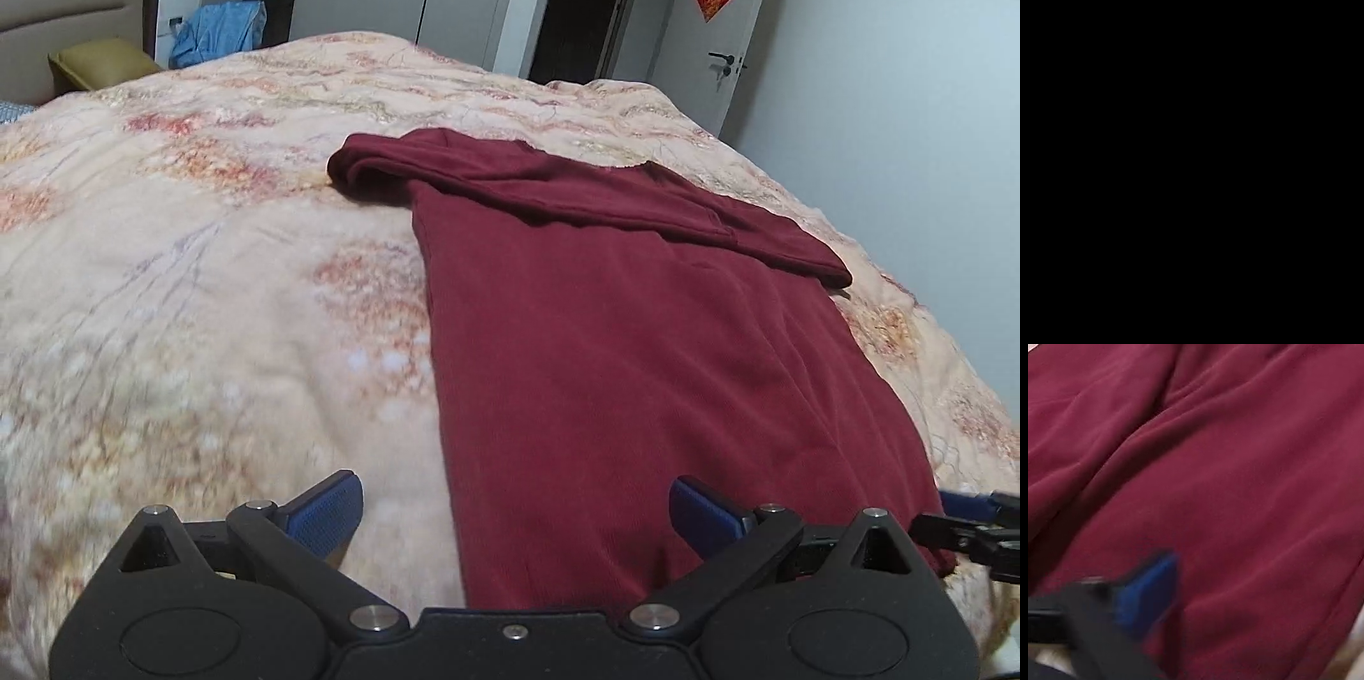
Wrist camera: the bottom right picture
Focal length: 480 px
How far is pixel (x=1358, y=351) from me, looking through this camera? Round it.
about 26 cm
Need the camera-distance difference: pixel (x=1337, y=360) minus pixel (x=1338, y=624). Round it.
about 11 cm
camera distance: pixel (x=1207, y=465) less than pixel (x=1285, y=579)? Answer yes or no.
no
pixel (x=1176, y=621) further from lens than pixel (x=1195, y=403)
Answer yes or no.
no
